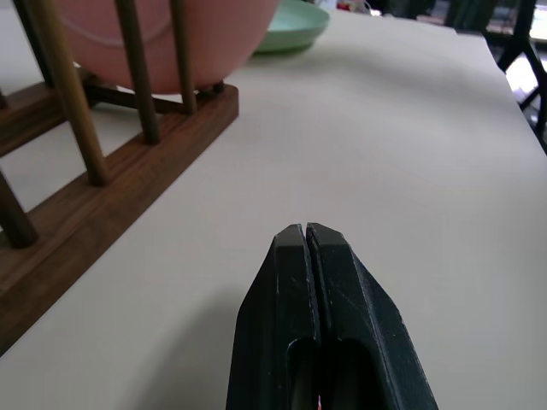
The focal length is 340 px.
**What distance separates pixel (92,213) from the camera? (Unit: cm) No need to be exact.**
approx. 14 cm

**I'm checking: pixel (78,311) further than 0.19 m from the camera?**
no

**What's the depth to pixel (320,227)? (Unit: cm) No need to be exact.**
approx. 9 cm

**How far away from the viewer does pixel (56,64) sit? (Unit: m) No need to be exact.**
approx. 0.11 m

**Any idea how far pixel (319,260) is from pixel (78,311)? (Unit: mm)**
approx. 102 mm

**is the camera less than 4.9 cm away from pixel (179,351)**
no

